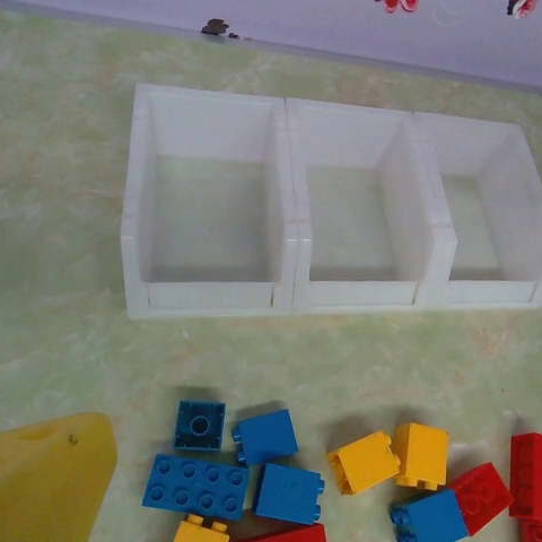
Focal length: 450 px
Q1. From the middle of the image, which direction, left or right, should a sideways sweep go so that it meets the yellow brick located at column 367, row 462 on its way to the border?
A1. Right

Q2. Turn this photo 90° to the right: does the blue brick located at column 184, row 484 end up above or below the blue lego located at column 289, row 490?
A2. Above

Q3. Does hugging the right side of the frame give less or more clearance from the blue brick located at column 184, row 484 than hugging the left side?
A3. More

